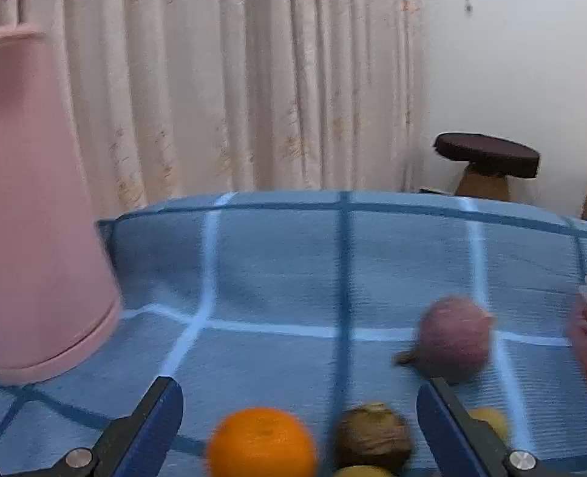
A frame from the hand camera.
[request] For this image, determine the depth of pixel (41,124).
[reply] 18.4 cm
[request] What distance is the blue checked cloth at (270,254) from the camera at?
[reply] 28.3 cm
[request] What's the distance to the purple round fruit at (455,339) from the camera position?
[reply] 17.7 cm
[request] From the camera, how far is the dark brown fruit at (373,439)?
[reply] 14.5 cm
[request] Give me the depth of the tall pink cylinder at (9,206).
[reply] 17.4 cm
